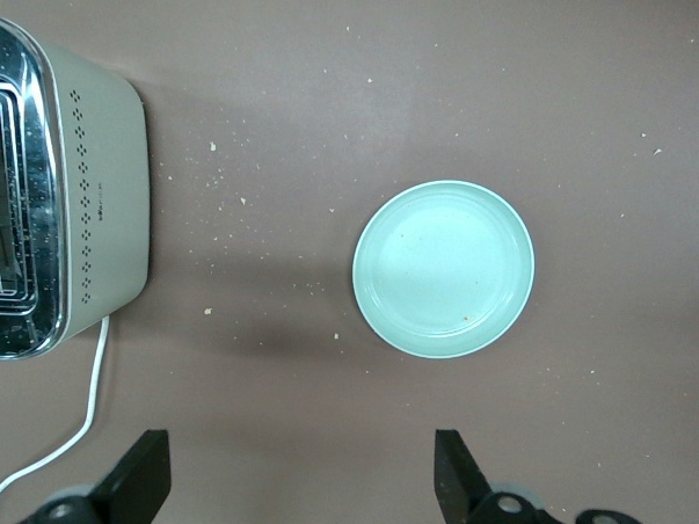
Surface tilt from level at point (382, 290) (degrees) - 9°
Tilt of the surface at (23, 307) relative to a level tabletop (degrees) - 3°
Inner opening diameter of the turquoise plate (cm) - 19 cm
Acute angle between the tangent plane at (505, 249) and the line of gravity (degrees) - 74°
